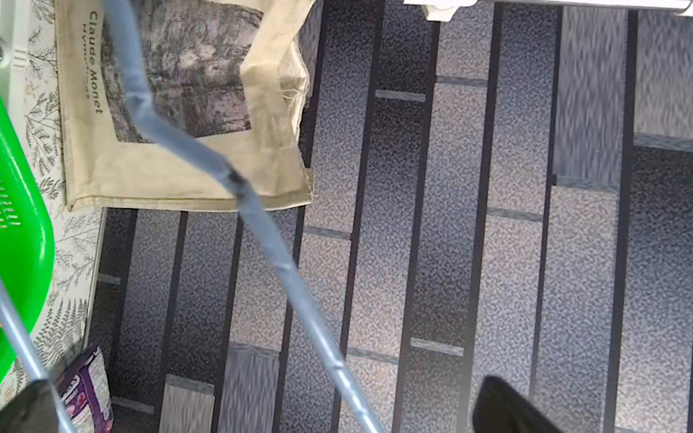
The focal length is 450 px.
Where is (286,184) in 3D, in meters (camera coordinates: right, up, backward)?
(-0.071, 0.036, -0.527)

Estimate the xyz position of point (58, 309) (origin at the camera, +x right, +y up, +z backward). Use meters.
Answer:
(-0.361, -0.111, -0.535)

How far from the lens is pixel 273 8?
43.6 centimetres

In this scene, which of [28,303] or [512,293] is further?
[512,293]

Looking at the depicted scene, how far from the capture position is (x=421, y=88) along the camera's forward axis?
68.6cm

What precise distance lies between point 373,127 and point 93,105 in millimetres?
395

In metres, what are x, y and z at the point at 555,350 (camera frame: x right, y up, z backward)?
(0.267, -0.158, -0.701)

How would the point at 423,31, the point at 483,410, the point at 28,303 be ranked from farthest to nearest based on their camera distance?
the point at 423,31 → the point at 28,303 → the point at 483,410

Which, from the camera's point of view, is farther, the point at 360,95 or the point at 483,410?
the point at 360,95

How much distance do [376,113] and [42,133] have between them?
0.453 metres

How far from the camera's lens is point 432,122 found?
0.687 meters

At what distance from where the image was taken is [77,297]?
57.5cm

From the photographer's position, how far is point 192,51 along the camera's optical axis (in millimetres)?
454

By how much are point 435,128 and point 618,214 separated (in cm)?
25.6

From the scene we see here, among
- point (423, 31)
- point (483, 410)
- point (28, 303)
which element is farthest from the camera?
point (423, 31)

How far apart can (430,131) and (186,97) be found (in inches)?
14.42

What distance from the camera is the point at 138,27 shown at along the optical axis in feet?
1.316

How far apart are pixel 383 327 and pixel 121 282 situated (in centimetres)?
40.6

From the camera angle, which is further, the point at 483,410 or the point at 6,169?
the point at 6,169

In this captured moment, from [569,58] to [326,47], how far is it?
34.3cm

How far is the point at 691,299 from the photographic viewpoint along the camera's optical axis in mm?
702

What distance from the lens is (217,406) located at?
70.8 centimetres

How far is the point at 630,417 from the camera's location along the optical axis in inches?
27.87
